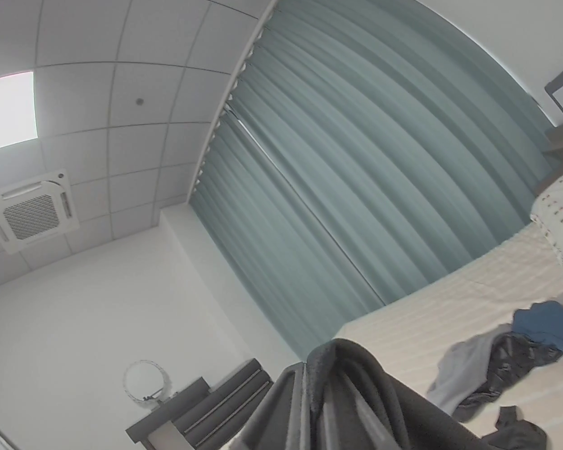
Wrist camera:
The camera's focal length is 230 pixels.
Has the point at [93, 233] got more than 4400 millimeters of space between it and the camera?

nope

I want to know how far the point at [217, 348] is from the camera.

274.8 centimeters

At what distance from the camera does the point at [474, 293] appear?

73.3 centimeters

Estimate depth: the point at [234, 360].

273.0 centimeters

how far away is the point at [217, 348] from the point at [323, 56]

331.5 centimeters

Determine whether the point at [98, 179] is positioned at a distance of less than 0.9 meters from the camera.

nope

